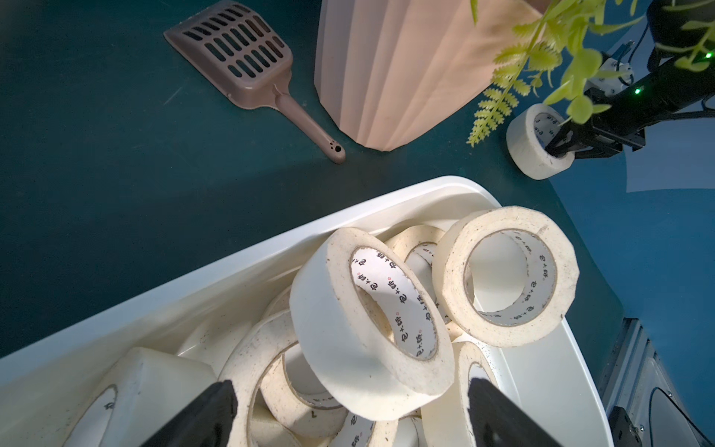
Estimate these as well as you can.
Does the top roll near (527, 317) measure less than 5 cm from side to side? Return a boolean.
False
